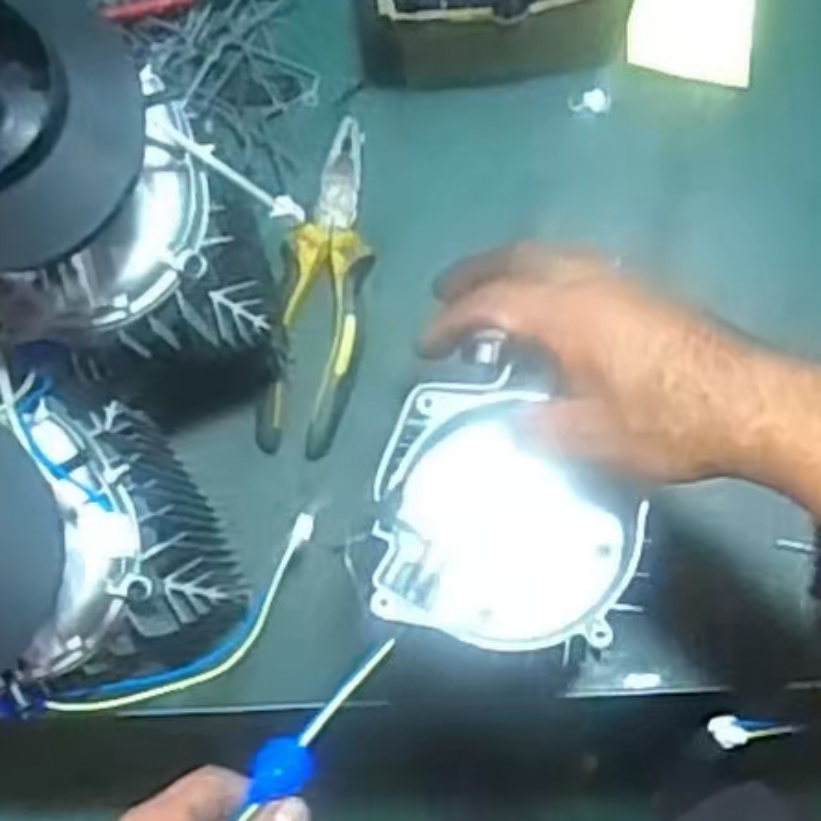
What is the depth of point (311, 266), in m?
0.692
